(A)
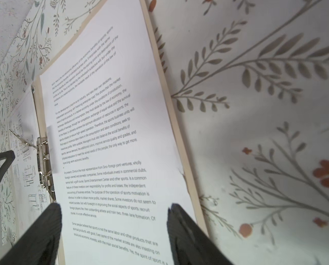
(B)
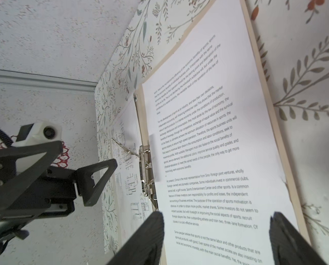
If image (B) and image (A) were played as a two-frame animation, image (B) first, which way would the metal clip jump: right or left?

left

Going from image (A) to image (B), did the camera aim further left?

yes

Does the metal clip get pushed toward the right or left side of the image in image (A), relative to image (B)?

left

